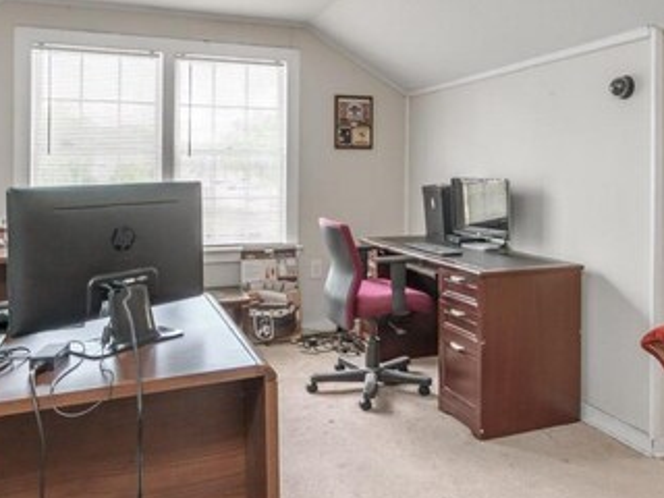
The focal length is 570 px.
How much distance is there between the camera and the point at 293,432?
2.87 meters

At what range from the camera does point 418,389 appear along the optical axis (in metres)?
3.37

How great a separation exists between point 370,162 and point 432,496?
284cm

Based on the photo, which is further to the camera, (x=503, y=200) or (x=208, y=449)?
(x=503, y=200)

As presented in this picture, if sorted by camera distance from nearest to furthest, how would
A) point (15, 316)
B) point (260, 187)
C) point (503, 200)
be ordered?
point (15, 316), point (503, 200), point (260, 187)

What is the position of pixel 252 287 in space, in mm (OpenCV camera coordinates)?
(-566, 259, 4284)

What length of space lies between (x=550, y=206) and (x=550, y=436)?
1.20 meters

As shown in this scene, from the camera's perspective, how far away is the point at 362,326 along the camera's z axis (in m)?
4.11

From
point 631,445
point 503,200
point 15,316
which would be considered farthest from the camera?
point 503,200

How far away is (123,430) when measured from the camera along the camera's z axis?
5.36 feet

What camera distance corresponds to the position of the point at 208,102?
13.7 feet

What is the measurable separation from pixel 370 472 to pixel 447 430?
547 millimetres

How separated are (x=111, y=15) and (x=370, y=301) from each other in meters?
2.68

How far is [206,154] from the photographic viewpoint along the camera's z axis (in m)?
4.21

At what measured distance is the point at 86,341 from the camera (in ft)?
5.53

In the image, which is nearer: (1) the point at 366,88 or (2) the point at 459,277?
(2) the point at 459,277

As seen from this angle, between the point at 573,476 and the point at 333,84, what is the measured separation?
3.15 metres

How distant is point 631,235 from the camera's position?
2624 mm

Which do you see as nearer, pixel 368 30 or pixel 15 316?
pixel 15 316

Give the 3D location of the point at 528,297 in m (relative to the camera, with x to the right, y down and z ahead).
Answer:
(0.97, 0.23, 2.79)

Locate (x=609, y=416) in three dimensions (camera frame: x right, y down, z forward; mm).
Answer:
(1364, 805, 2814)

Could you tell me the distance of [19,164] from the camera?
3837 mm

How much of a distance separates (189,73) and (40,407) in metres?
3.27
